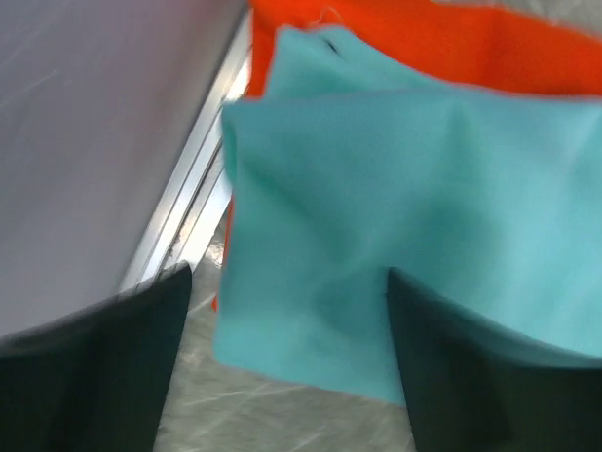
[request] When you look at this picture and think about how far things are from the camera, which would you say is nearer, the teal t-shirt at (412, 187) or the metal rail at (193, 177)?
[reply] The teal t-shirt
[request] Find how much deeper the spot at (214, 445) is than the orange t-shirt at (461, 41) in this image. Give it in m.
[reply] 0.090 metres
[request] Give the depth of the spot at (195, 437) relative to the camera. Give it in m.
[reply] 0.280 metres
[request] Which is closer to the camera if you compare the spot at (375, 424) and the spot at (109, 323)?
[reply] The spot at (109, 323)
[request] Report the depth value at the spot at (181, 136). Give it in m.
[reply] 0.247 metres
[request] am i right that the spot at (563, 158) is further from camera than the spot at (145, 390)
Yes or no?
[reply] Yes
